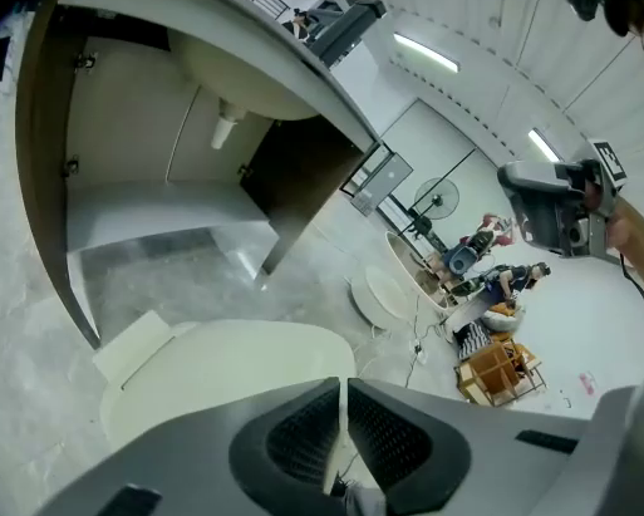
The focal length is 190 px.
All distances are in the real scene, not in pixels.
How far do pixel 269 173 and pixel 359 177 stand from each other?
3588 mm

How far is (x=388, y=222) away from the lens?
4001mm

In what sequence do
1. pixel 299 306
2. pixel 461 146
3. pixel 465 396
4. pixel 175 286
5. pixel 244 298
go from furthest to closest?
pixel 461 146
pixel 465 396
pixel 299 306
pixel 244 298
pixel 175 286

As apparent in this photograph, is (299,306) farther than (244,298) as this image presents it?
Yes

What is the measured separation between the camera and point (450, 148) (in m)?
3.129

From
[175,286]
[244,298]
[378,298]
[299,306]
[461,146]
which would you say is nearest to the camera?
[175,286]

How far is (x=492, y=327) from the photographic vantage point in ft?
6.635

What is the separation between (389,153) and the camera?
2.676 metres

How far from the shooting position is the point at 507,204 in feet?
8.832

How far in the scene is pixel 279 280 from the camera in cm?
95.7

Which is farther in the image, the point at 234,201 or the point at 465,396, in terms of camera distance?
the point at 465,396

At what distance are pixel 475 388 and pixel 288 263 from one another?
2013 mm

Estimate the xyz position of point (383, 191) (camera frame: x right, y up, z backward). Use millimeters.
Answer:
(929, 1051, -2792)

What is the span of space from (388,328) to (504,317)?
7.706 feet

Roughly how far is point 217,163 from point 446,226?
13.294 ft

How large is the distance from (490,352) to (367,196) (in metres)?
2.655

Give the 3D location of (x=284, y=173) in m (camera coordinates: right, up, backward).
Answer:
(-0.165, 0.364, -0.797)

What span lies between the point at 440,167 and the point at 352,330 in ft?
12.973

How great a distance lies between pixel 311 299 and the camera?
1000 mm

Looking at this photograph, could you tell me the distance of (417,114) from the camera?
10.817 ft

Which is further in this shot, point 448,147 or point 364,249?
point 448,147

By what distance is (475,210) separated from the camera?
10.121 ft

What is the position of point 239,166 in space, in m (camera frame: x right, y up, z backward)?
(-0.398, 0.442, -0.855)
